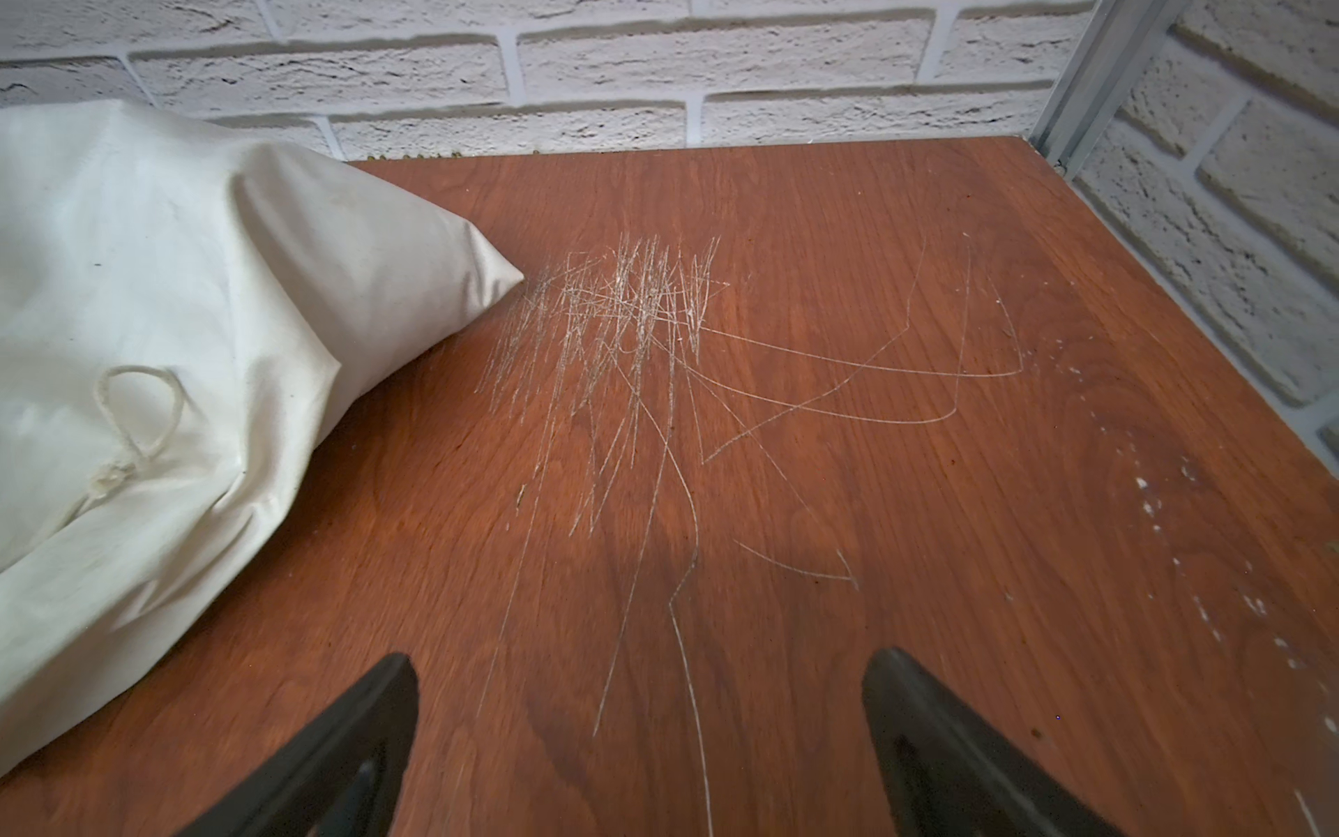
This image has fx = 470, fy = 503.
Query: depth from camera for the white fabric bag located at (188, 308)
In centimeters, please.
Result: Approx. 16.7 cm.
